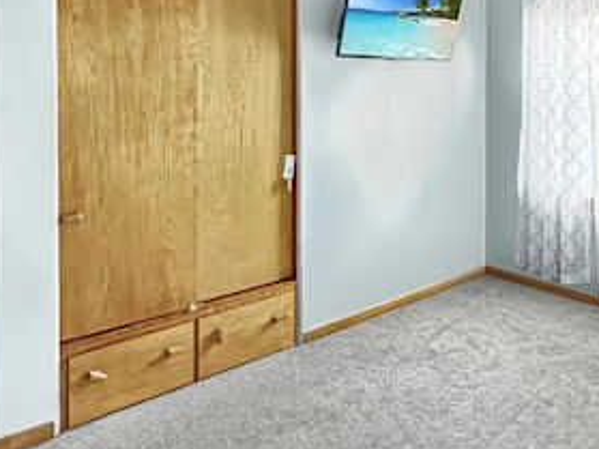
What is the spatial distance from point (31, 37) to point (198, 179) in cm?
98

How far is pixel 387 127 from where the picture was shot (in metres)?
3.94

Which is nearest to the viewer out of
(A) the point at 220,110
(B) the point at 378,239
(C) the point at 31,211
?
(C) the point at 31,211

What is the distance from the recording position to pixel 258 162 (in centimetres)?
349

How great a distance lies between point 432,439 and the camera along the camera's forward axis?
2.80 metres

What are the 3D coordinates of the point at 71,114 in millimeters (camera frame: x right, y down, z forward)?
(-924, -465, 2886)

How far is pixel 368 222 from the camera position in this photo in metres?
3.96

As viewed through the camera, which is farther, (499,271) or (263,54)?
(499,271)

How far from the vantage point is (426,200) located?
4259 mm

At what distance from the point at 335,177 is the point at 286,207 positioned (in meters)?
0.33

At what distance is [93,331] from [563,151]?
9.00ft

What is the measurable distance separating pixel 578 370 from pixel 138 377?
2.04 meters

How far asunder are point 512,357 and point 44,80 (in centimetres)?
252

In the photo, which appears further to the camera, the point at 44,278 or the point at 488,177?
the point at 488,177

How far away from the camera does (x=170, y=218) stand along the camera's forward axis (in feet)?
10.7

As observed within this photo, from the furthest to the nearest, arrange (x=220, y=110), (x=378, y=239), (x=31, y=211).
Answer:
(x=378, y=239), (x=220, y=110), (x=31, y=211)

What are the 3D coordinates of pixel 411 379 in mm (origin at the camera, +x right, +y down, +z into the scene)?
(542, 711, 3309)

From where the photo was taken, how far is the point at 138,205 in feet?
10.3

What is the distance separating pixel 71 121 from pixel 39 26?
405 mm

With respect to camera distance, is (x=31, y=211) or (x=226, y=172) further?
(x=226, y=172)

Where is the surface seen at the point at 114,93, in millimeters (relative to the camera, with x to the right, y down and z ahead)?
(-780, -573, 2966)

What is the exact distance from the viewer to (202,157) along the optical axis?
3.29 meters

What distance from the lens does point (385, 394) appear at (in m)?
3.18
